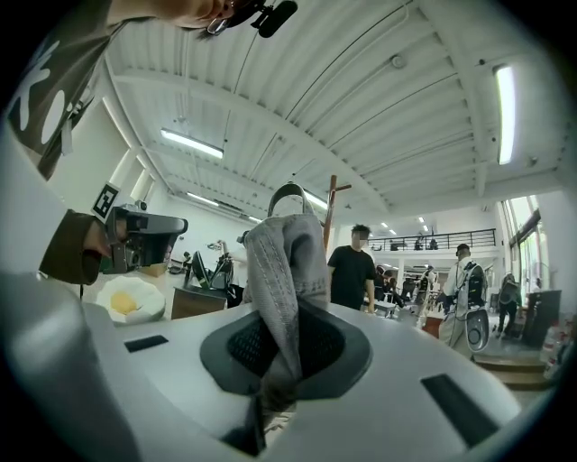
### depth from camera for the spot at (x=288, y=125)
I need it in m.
1.5

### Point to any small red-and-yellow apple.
Not in the image

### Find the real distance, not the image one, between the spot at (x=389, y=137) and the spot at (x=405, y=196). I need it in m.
1.5

